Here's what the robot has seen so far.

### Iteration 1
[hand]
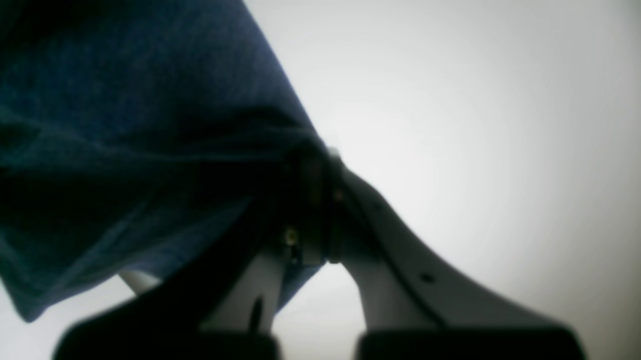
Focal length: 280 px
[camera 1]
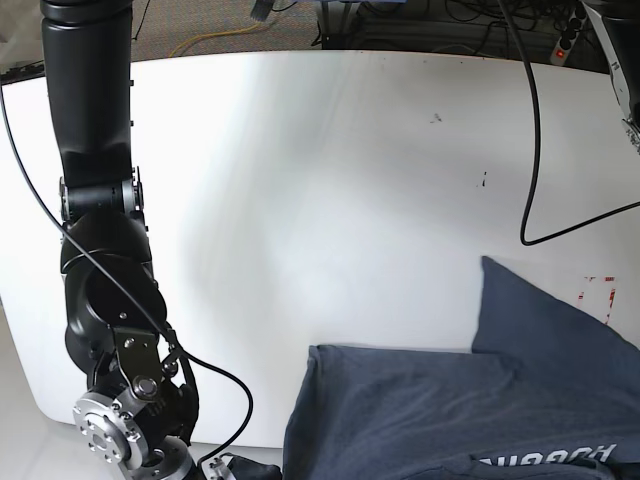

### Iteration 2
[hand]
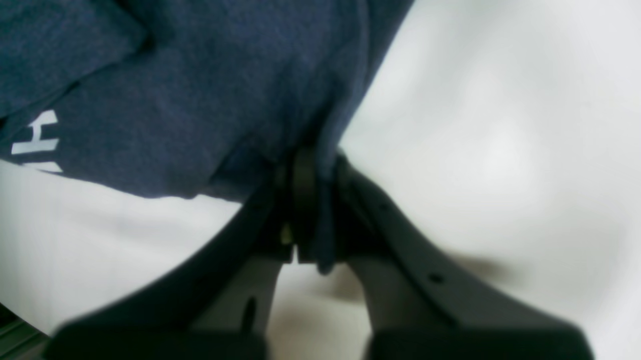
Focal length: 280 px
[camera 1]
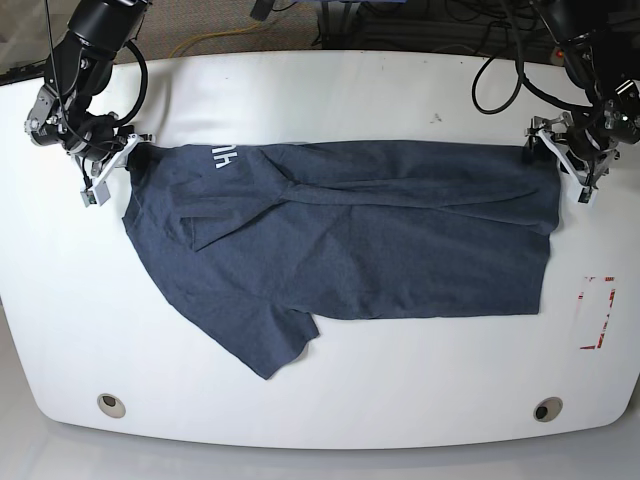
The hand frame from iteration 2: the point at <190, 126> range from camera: 12.0 cm
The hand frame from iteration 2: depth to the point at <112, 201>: 16.8 cm
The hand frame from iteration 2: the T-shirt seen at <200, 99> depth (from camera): 11.7 cm
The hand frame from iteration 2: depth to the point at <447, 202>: 11.6 cm
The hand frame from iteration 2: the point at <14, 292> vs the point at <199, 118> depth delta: 9.7 cm
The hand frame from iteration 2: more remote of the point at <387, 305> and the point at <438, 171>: the point at <438, 171>
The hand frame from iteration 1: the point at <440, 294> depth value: 5.3 cm
